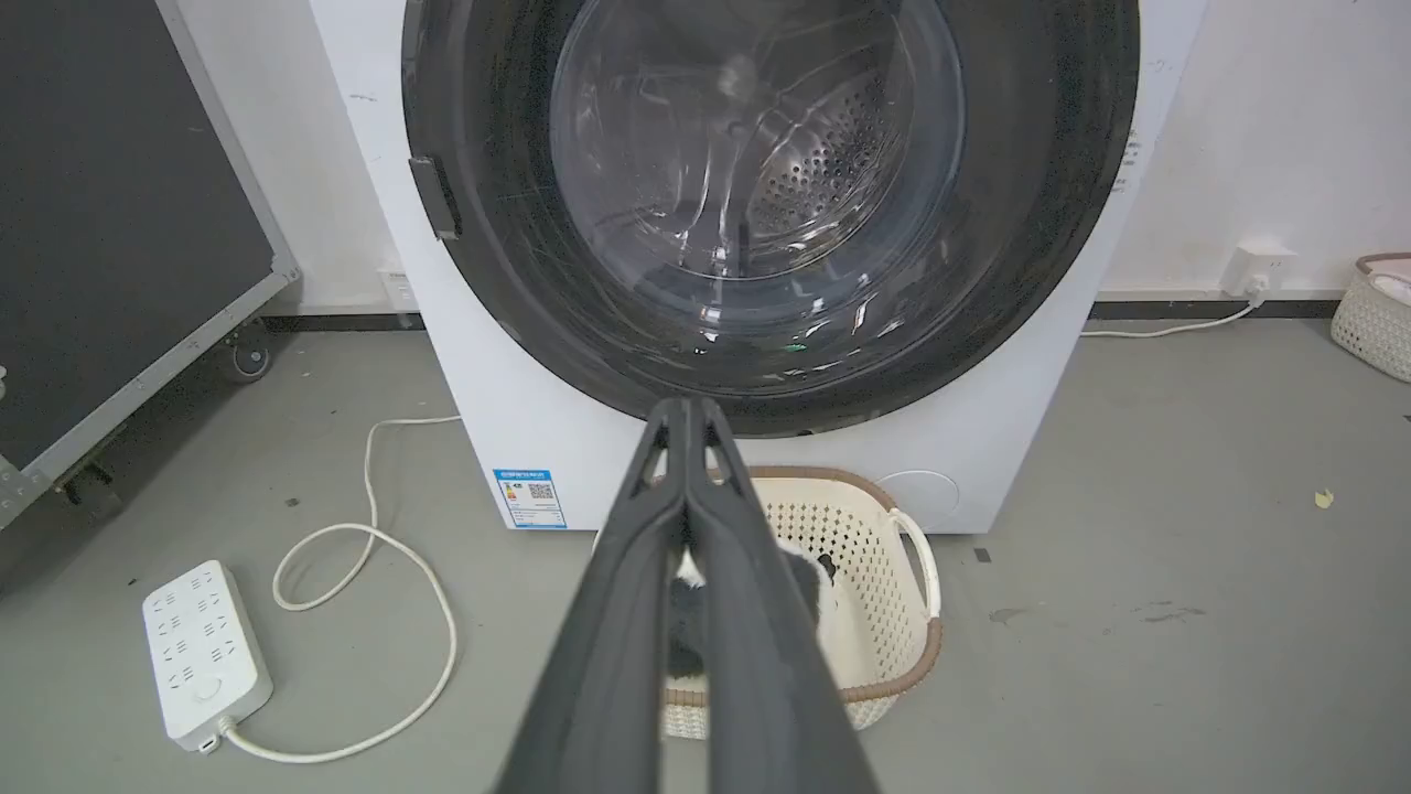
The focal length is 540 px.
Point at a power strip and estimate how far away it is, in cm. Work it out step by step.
Location: (207, 663)
Endpoints: (155, 677), (255, 639)
Apparent size = √((255 − 155)² + (677 − 639)²) = 107 px
Actual size ≈ 11.3 cm
Distance = focal length × actual size ÷ apparent size = 540 × 11.3 ÷ 107 = 57.0 cm
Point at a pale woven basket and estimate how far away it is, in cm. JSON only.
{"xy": [830, 511], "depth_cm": 59.9}
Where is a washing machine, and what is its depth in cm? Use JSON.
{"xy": [766, 205], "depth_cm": 46.5}
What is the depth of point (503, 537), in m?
0.724
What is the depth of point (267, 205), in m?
1.021
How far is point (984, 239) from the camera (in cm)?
39.1
